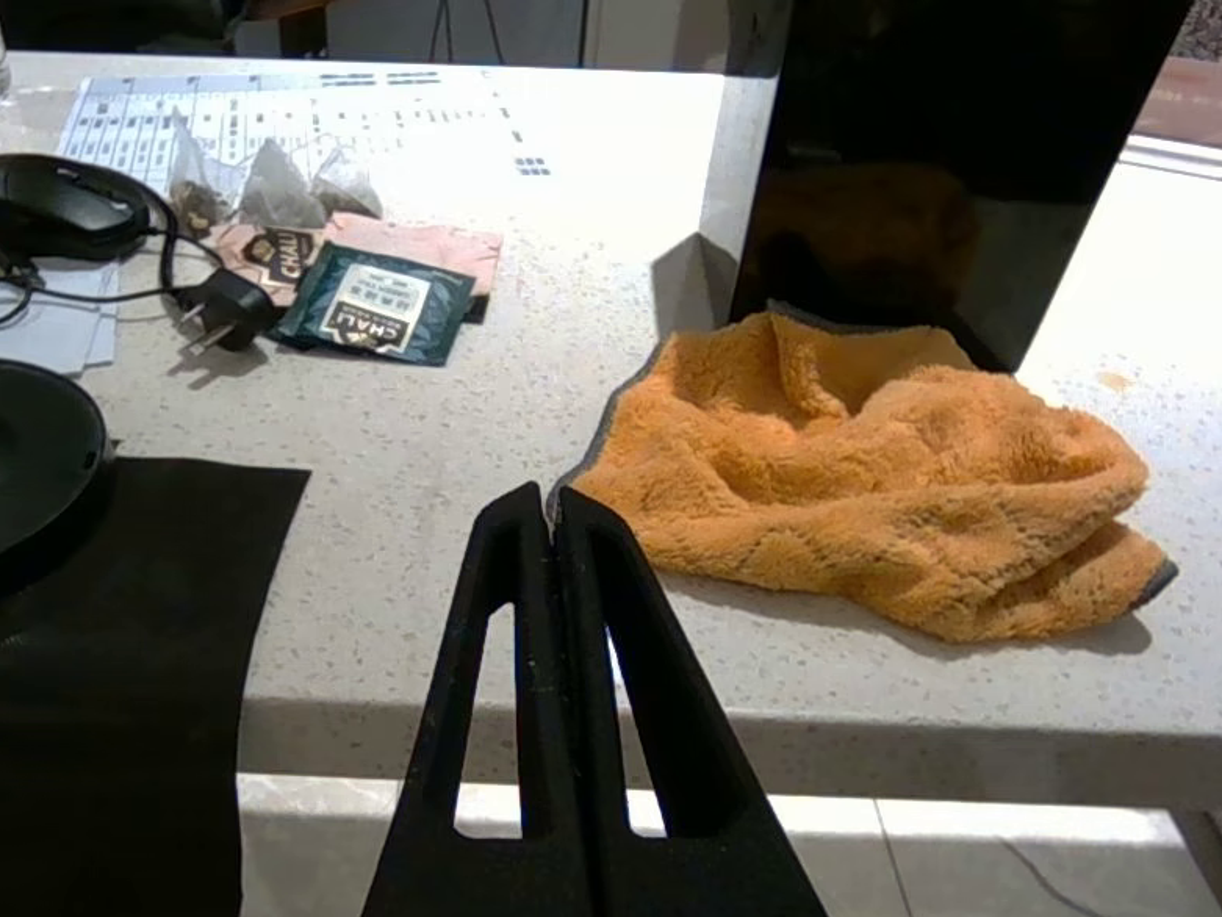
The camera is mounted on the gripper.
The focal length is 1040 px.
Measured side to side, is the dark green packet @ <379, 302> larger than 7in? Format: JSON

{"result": false}

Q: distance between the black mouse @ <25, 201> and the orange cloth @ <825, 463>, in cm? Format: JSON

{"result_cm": 39.3}

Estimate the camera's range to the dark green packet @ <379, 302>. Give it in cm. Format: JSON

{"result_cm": 46.8}

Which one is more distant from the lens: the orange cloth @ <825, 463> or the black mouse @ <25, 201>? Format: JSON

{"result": "black mouse"}

